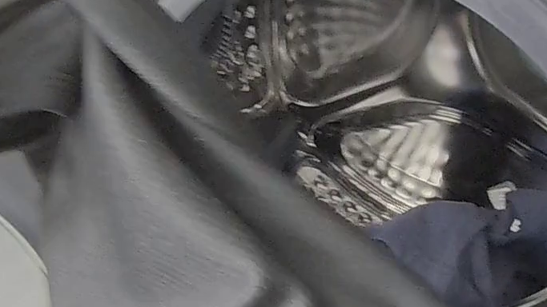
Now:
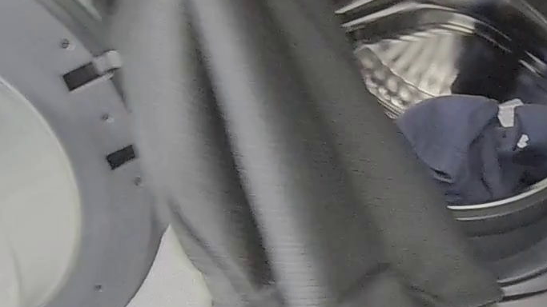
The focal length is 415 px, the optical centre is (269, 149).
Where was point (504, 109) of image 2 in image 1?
[496, 194]
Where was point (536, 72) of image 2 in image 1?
[524, 156]
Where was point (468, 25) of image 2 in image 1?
[454, 115]
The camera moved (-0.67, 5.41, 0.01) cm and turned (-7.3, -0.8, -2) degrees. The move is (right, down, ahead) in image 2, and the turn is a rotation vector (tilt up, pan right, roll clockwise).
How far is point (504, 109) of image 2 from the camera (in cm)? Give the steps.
Match in image 1: (496, 194)
Lens distortion: too large to triangulate
Depth by eye ≈ 47.3 cm
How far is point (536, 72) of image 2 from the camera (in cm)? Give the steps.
Match in image 1: (524, 156)
Lens distortion: too large to triangulate
Depth by eye ≈ 43.9 cm
